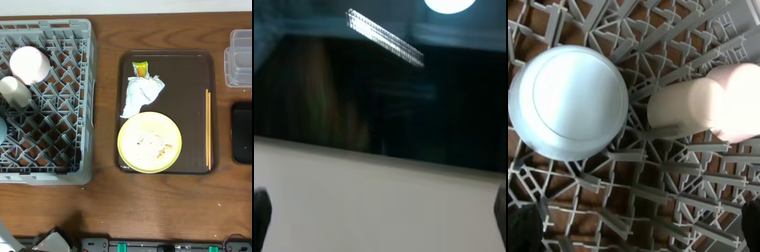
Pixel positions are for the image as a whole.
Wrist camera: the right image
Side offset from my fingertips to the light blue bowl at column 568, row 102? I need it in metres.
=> Left: 0.061 metres
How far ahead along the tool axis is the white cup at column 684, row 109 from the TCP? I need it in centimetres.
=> 18.0 centimetres
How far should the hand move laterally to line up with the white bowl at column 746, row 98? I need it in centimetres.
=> Right: 14.1 centimetres
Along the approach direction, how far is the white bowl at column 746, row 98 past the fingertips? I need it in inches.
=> 8.9 inches
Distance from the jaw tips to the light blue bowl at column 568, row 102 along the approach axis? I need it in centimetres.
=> 12.5 centimetres
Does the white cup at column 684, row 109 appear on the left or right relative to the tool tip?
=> Right
